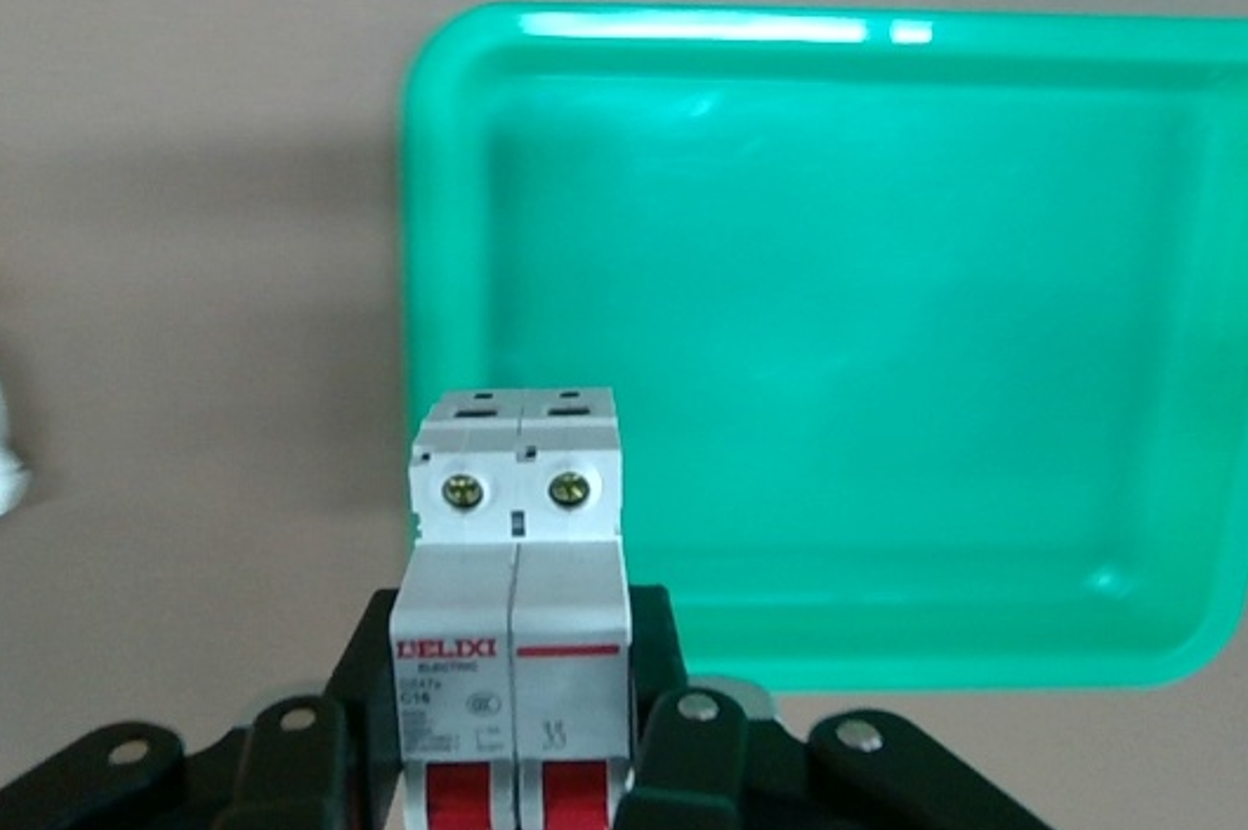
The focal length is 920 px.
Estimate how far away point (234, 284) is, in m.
0.352
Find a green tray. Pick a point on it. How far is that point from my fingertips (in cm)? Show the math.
Where the fingertips would meet: pixel (518, 635), depth ≈ 16.4 cm
Green tray: pixel (933, 293), depth ≈ 36.2 cm
Ahead = object depth - fingertip depth = 36.2 - 16.4 = 19.8 cm
Right of the fingertips ≈ 15.1 cm
Down from the fingertips ≈ -6.4 cm
Straight-line distance = sqrt(ahead^2 + right^2 + down^2) = sqrt(19.8^2 + 15.1^2 + (-6.4)^2) = 25.7 cm
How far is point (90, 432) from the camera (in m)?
0.363
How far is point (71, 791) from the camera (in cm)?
10.0
